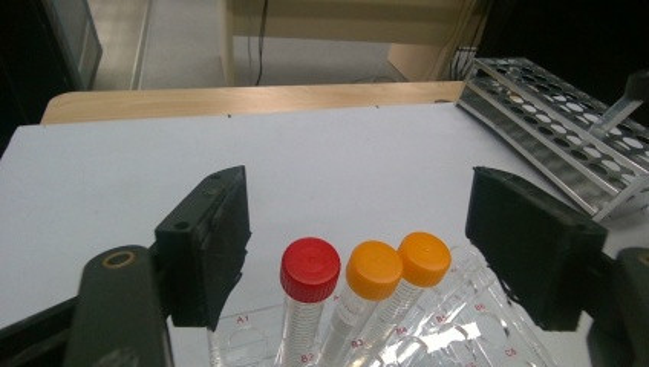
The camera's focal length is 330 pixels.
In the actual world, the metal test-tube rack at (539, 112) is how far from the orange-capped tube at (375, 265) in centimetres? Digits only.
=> 39.9
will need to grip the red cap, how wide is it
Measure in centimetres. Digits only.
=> 2.0
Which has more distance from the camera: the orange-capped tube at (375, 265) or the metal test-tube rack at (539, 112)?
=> metal test-tube rack
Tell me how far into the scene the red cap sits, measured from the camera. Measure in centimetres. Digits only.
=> 11.2
